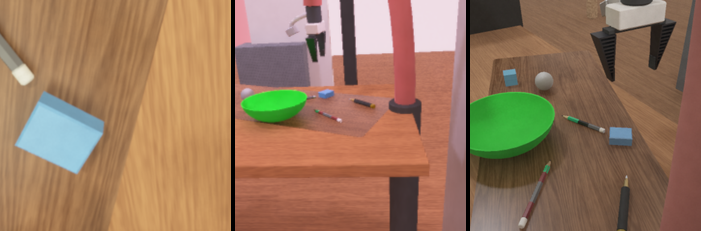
**Question:** Depth of the spot at pixel (215, 194) from the viewer?
**Answer:** around 0.238 m

**Question:** Depth of the block at (60, 133) from the viewer?
**Answer:** around 0.199 m

**Question:** Depth of the spot at pixel (224, 74) from the viewer?
**Answer:** around 0.201 m

**Question:** Depth of the spot at pixel (19, 68) from the viewer?
**Answer:** around 0.193 m

**Question:** Depth of the spot at pixel (10, 220) from the viewer?
**Answer:** around 0.249 m

